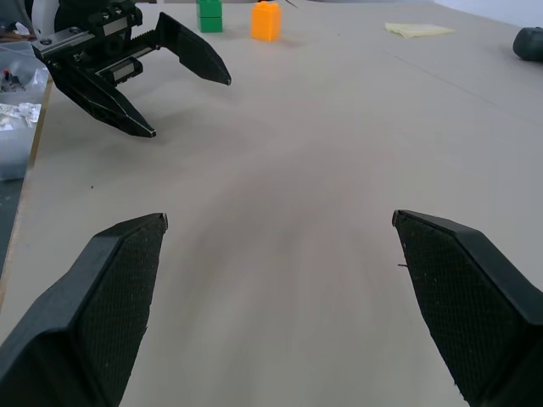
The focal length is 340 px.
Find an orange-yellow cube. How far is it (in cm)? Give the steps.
Location: (266, 13)
Edge pixels: (251, 19), (280, 21)
Apparent size = √((280 - 251)² + (21 - 19)²) = 29 px
Actual size ≈ 4.0 cm
Depth = focal length · actual size / apparent size = 340 · 4.0 / 29 = 46.9 cm
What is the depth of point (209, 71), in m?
0.261
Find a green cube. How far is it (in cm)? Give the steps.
Location: (208, 25)
Edge pixels: (198, 25), (221, 25)
Apparent size = 221 - 198 = 23 px
Actual size ≈ 3.1 cm
Depth = focal length · actual size / apparent size = 340 · 3.1 / 23 = 45.8 cm
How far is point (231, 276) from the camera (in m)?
0.152
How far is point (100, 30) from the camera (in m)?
0.215
